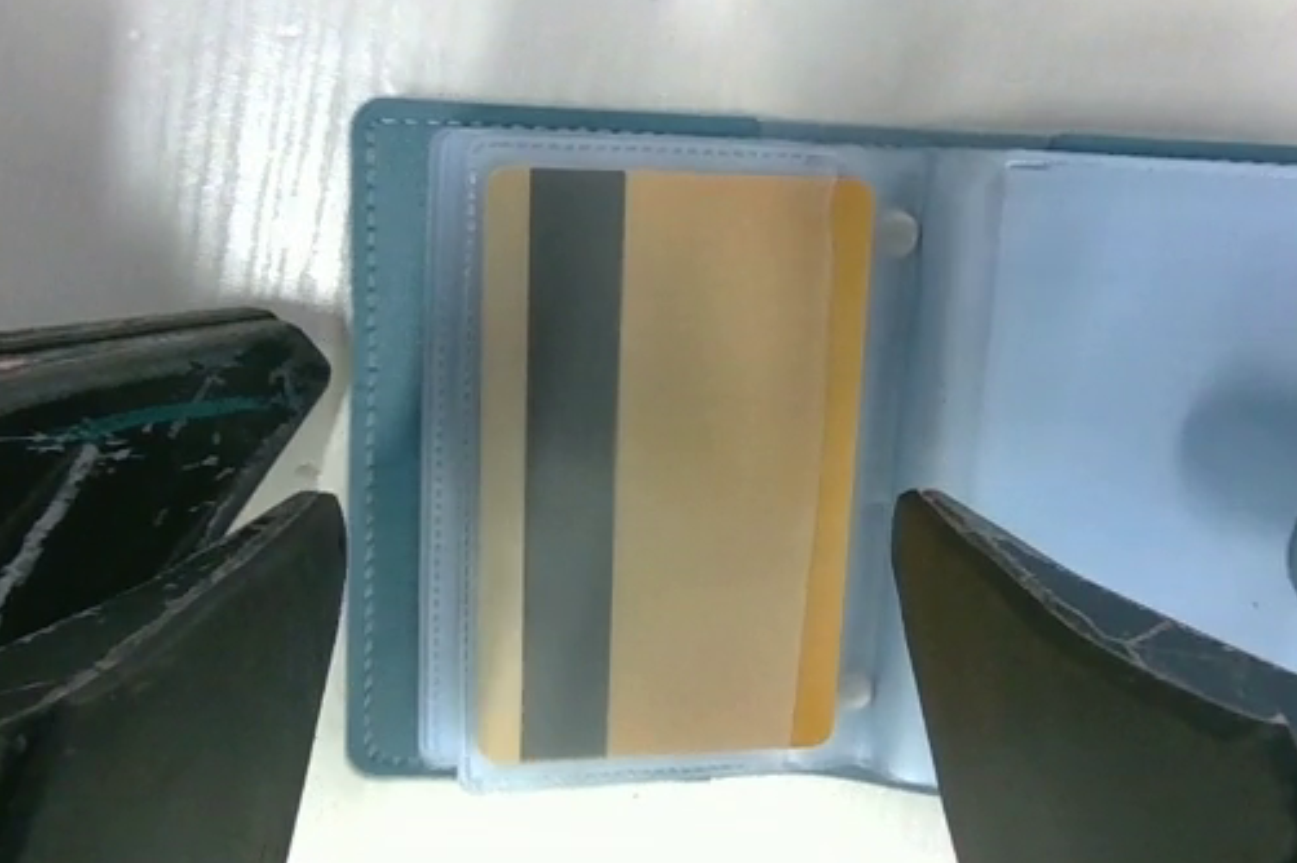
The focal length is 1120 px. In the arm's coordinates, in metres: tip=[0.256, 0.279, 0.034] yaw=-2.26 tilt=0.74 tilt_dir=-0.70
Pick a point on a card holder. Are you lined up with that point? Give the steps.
Card holder: at (719, 324)
Where the gripper would land, going straight down: (615, 493)
Offset right in the picture ~ 0.014 m
Offset up in the picture ~ 0.023 m
Picture right, in the arm's axes = (cos(yaw), sin(yaw)) = (cos(-2.26), sin(-2.26)) = (-0.636, -0.772)
Picture up, in the arm's axes = (-sin(yaw), cos(yaw)) = (0.772, -0.636)
Move = offset right * picture right + offset up * picture up = 0.014 * (-0.636, -0.772) + 0.023 * (0.772, -0.636) = (0.009, -0.025) m
Goal = tip + move = (0.256, 0.279) + (0.009, -0.025) = (0.265, 0.254) m
Distance to move = sqrt(0.009**2 + (-0.025)**2) = 0.027 m
Lined up (within 0.02 m)? 0.027 >= 0.02, so no
